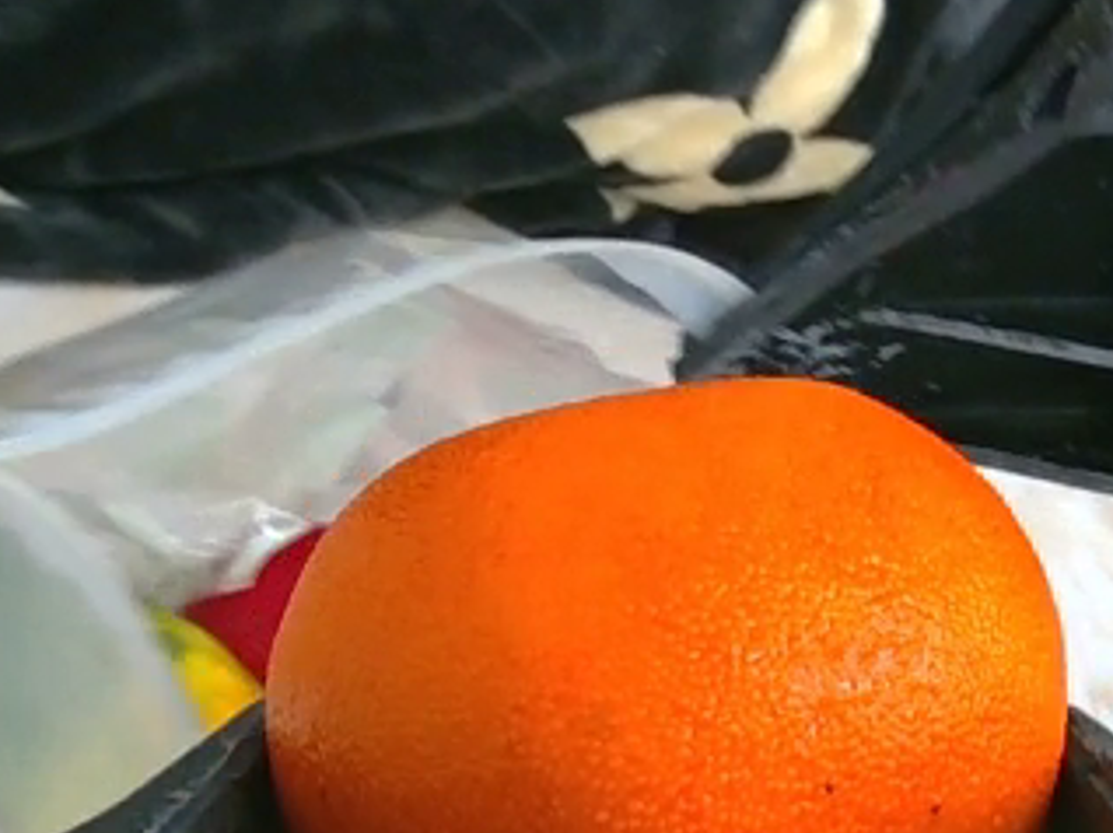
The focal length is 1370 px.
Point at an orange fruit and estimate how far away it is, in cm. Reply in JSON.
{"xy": [666, 694], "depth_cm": 10.7}
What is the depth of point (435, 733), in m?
0.109
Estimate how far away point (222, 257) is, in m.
0.485
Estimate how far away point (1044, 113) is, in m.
0.173
